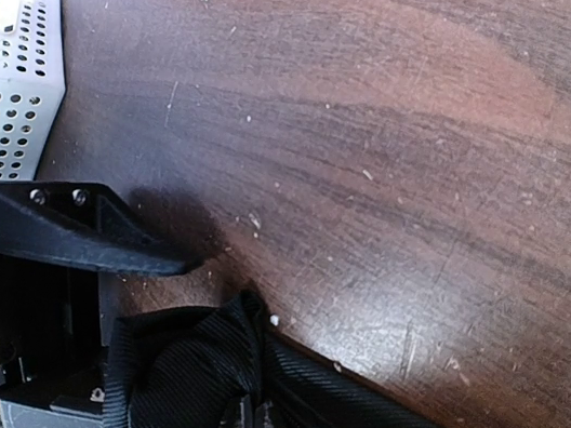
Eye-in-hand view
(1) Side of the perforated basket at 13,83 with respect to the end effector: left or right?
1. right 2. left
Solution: 2.
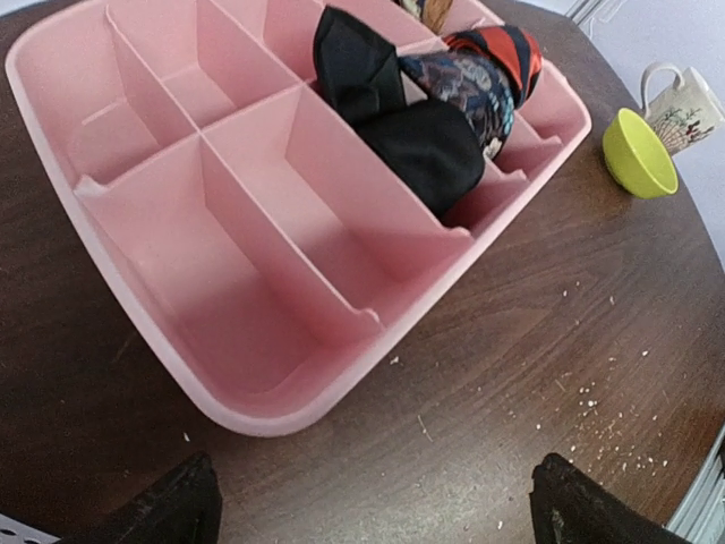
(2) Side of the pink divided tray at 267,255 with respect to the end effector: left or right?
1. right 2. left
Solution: 2.
